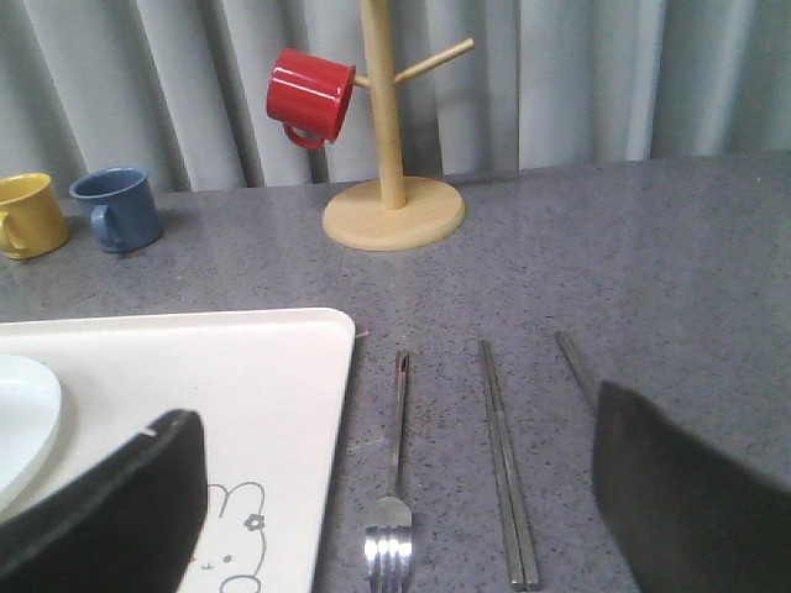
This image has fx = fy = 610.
In the gripper's forward direction, the gap from the tips to the slim shiny metal utensil located at (x=523, y=568) measures 14 centimeters.
To line up with the tray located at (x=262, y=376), the gripper must shift left.
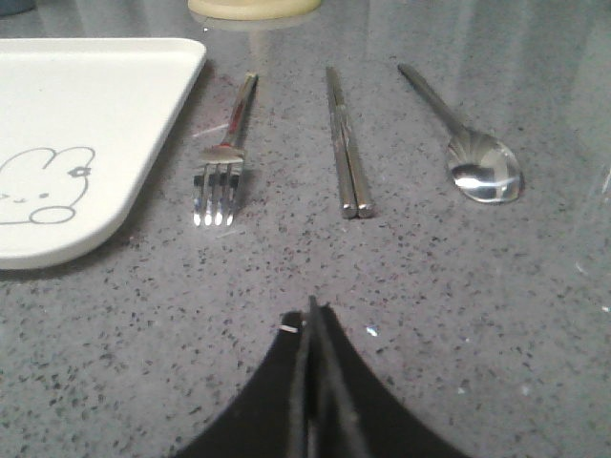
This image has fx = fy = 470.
In the gripper's forward direction, the gap from the tips to the tray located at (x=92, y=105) measures 23 centimeters.
To line up with the spoon, the gripper must shift right.
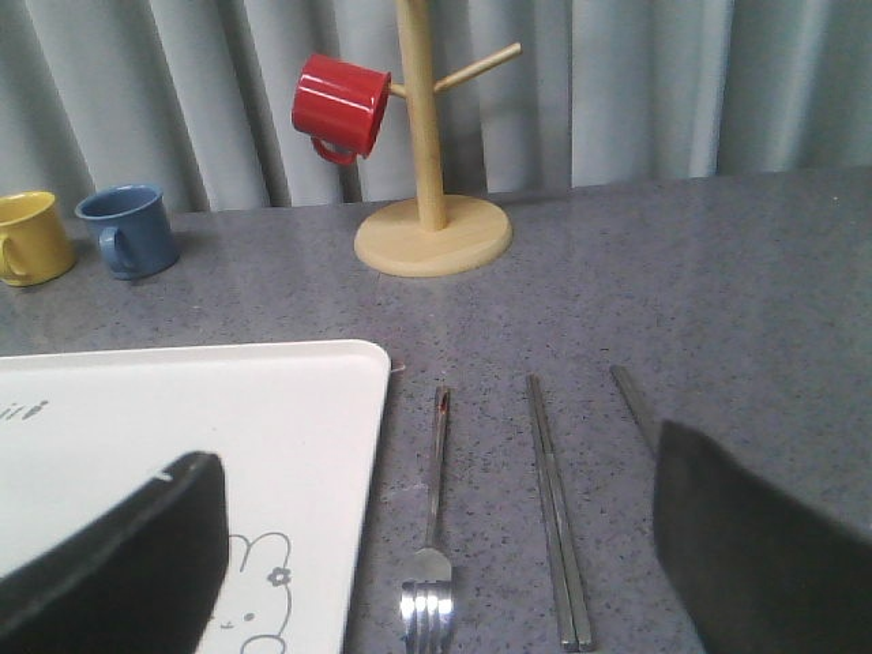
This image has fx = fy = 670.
In the gripper's forward direction, the gap from the tips to the tray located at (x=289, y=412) measures 30 centimeters.
To line up with the tray, the gripper must shift left.
